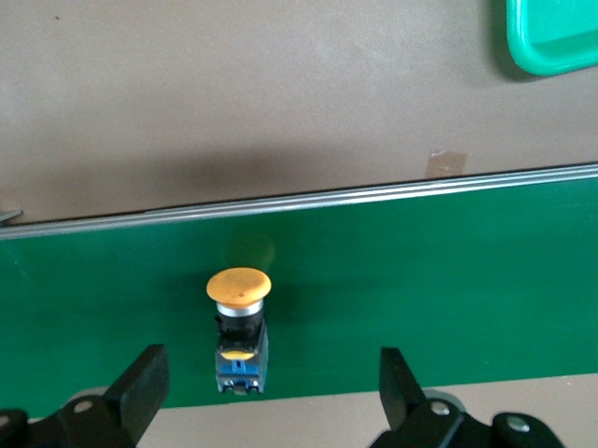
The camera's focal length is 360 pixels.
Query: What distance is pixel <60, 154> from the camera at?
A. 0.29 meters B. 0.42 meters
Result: A.
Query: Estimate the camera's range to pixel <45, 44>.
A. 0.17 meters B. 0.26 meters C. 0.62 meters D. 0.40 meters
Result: B.
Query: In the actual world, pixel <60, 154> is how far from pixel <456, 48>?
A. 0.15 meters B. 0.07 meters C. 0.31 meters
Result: C.
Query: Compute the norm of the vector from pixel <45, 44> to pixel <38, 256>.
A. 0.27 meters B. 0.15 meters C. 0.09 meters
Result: B.
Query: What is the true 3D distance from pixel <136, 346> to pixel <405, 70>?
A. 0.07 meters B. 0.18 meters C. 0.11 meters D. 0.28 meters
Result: D.
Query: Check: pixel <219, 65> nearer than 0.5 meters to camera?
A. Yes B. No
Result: A.
